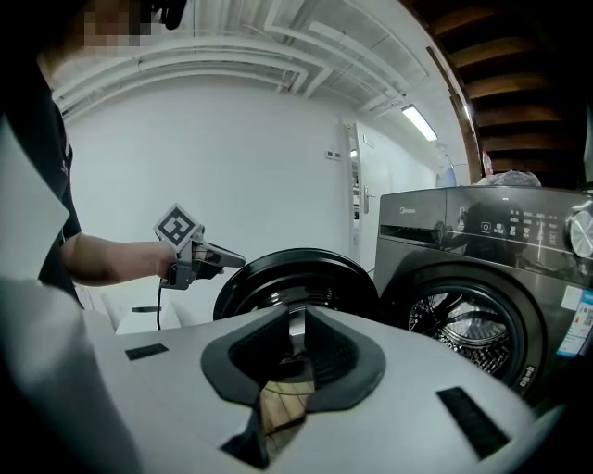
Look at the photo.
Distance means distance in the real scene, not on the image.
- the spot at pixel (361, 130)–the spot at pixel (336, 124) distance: 0.3 meters
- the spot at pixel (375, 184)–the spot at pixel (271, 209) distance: 1.4 meters
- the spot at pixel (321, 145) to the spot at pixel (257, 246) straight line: 1.3 meters
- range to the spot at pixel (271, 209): 1.3 meters
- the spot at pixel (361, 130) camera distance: 1.4 meters
